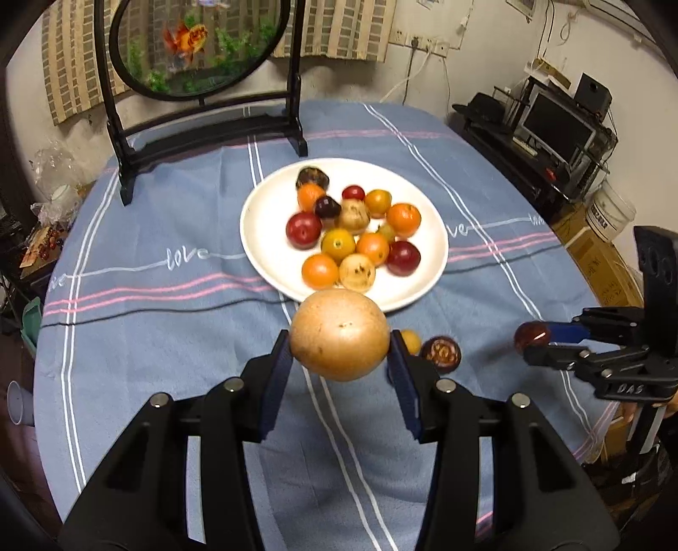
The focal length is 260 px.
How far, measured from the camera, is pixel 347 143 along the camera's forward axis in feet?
1.548

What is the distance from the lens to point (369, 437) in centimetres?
19.5

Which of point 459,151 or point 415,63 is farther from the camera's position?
point 415,63

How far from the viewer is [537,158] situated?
854 mm

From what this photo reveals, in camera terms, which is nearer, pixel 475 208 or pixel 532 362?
pixel 532 362

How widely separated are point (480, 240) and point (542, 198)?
82.0 centimetres

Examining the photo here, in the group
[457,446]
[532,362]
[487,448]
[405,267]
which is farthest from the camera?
[405,267]

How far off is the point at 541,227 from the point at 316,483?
56.2cm

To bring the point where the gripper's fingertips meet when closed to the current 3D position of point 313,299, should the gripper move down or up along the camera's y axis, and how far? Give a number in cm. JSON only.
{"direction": "up", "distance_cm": 2.2}

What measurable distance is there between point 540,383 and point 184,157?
686 millimetres

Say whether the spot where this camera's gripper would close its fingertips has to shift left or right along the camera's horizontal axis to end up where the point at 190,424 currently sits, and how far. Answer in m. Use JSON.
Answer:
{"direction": "left", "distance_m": 0.046}

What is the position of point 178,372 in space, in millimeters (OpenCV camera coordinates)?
(-155, 100, 202)

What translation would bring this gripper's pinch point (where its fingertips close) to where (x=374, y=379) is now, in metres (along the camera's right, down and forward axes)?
(0.034, 0.070, 0.101)

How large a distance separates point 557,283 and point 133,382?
1.989 ft

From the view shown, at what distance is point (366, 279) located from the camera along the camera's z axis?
25.8 cm

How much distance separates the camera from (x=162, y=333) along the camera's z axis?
22.1cm

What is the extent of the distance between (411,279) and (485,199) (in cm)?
26.9

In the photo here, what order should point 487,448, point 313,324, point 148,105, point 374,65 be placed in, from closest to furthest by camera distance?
point 313,324, point 487,448, point 148,105, point 374,65

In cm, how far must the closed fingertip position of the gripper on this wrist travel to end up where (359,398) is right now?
12.3

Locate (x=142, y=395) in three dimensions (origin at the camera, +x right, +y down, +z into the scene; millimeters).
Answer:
(-194, 125, 179)

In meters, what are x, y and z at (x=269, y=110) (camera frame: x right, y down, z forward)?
(-0.174, -0.396, 0.548)

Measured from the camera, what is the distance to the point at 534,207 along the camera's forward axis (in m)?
0.858

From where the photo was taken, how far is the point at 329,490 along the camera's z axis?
0.524ft

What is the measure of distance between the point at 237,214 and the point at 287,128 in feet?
0.780

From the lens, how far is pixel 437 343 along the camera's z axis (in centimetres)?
24.2

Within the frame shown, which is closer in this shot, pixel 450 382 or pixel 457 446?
pixel 457 446

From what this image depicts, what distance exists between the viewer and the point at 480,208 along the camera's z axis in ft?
1.313
